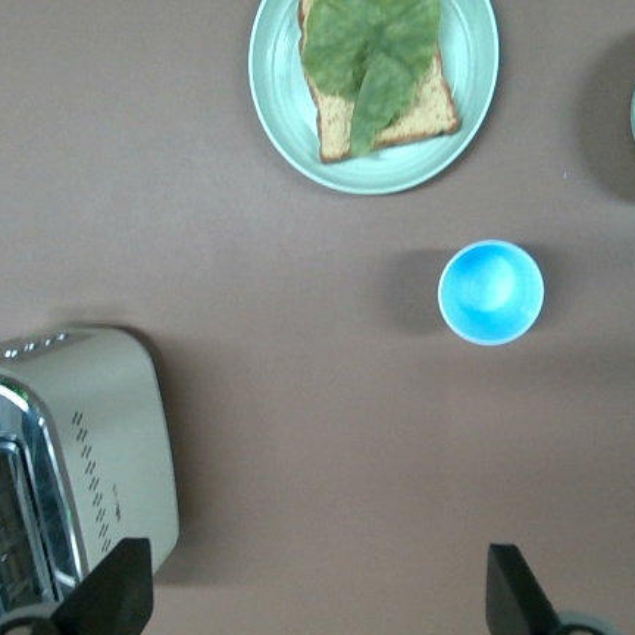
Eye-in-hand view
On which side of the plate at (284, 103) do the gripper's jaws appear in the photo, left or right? right
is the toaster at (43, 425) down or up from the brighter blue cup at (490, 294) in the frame down
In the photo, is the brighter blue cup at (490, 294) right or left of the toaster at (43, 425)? right
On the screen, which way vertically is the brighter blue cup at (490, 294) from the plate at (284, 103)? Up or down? down
